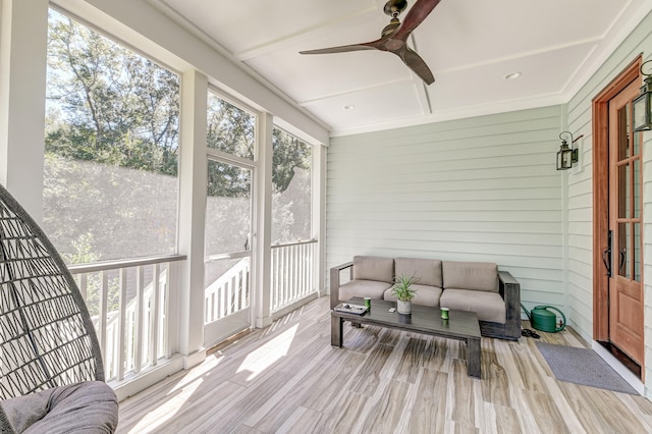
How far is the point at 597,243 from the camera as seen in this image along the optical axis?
281cm

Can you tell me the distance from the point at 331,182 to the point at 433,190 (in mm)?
1741

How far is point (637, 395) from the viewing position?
2078 mm

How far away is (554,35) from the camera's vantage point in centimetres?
246

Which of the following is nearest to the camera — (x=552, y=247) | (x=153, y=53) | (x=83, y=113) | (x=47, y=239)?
(x=47, y=239)

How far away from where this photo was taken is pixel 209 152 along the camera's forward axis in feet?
9.05

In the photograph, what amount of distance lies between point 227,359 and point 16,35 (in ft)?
8.85

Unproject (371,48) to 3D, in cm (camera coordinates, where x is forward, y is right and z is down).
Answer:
(204, 33, -125)

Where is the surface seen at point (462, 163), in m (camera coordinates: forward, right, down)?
(4.07, 2.00, -0.79)

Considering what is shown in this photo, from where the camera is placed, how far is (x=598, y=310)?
9.14 feet

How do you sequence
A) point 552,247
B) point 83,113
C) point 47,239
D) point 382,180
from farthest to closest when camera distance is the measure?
1. point 382,180
2. point 552,247
3. point 83,113
4. point 47,239

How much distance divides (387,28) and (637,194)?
2.48 m

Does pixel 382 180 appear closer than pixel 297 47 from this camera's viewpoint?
No

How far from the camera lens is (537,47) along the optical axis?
2637 millimetres

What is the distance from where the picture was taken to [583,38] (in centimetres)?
249

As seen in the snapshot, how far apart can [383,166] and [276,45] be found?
2589 millimetres

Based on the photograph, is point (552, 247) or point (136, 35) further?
point (552, 247)

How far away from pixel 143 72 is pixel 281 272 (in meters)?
2.80

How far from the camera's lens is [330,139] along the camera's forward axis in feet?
16.6

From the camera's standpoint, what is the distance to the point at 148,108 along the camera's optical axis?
90.4 inches

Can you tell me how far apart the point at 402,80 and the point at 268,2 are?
5.73 feet

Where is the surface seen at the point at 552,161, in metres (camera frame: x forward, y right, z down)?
(3.59, 2.94, -0.72)

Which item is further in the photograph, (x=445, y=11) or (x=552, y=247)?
(x=552, y=247)
